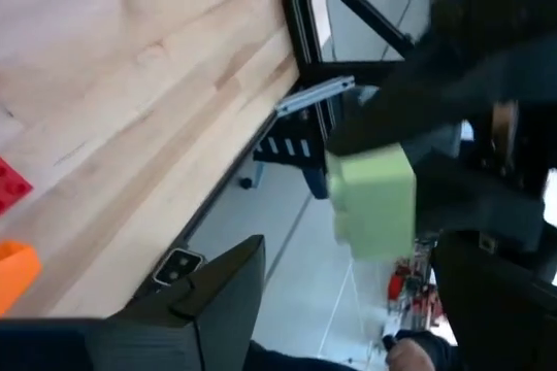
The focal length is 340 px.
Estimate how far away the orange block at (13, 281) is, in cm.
23.7
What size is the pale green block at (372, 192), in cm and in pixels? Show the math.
Actual size ≈ 3.4 cm
Endpoints: (367, 152), (382, 259)
Apparent size = √((382 − 367)² + (259 − 152)²) = 108 px
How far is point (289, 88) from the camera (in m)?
0.60
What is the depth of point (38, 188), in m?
0.26
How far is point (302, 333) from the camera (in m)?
2.93
